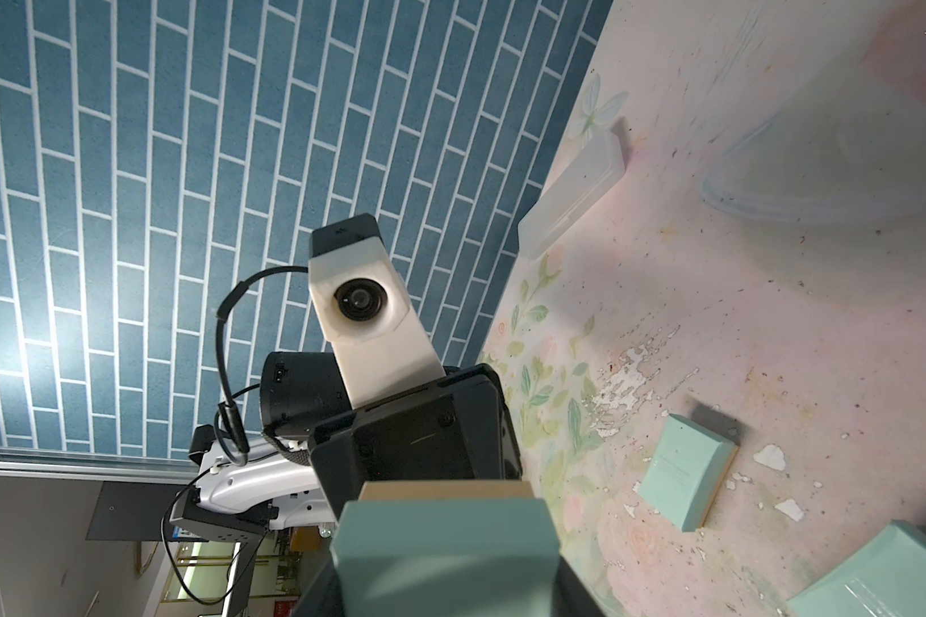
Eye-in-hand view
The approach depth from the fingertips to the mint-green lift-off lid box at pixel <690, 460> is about 0.19 m.
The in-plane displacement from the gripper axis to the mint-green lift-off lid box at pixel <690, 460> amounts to 0.21 m to the right and 0.13 m down.
